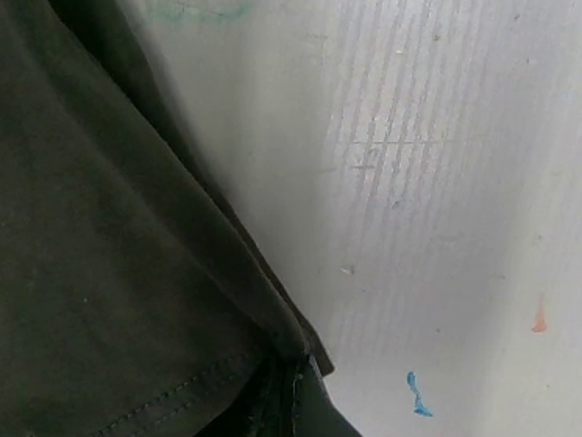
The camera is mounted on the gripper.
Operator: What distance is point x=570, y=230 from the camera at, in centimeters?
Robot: 13.7 cm
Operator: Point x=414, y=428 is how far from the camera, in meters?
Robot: 0.159 m
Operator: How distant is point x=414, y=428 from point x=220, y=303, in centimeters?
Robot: 6.6 cm
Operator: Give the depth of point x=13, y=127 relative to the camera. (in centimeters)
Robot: 11.8 cm
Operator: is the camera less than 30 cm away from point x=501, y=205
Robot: Yes
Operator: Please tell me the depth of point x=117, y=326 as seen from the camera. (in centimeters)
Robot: 13.5 cm
